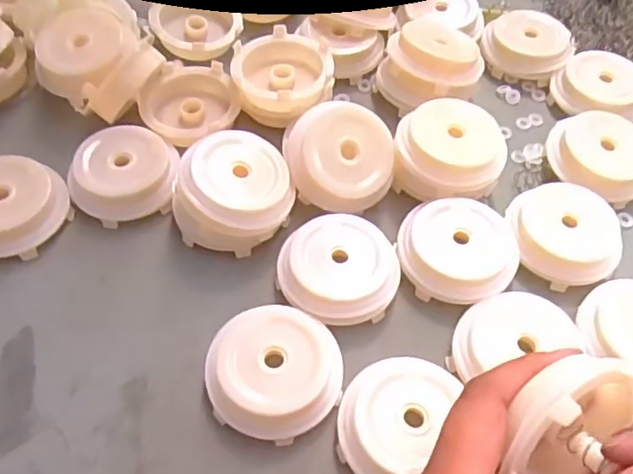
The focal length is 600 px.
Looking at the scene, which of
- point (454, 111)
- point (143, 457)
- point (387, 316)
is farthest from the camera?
point (454, 111)

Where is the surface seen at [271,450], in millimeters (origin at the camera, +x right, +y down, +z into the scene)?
(-19, 89, 251)

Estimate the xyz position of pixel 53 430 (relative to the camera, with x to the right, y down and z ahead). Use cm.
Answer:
(-11.2, 8.2, 25.5)

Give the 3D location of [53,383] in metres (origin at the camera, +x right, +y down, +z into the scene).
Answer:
(-0.117, 0.065, 0.266)

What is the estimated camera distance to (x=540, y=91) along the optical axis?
1.250 feet

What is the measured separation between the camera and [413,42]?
351 mm

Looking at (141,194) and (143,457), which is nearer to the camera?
(143,457)

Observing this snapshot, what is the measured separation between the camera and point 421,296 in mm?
293

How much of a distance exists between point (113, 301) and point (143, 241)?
0.036 meters

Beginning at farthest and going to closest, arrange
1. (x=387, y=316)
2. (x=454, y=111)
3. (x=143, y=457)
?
(x=454, y=111) > (x=387, y=316) > (x=143, y=457)

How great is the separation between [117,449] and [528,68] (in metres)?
0.326

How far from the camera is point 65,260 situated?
30.1cm

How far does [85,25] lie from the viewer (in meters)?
0.334

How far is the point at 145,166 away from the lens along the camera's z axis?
1.035ft

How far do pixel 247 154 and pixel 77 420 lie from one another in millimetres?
144

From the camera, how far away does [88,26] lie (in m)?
0.335

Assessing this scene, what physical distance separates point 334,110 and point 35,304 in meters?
0.176

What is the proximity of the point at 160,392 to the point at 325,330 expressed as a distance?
78mm

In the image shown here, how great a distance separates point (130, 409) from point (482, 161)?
0.209m

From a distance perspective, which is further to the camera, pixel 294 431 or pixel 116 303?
pixel 116 303

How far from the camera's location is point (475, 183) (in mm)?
312

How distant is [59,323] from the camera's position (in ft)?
0.927

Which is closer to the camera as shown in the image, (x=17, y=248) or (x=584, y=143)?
(x=17, y=248)
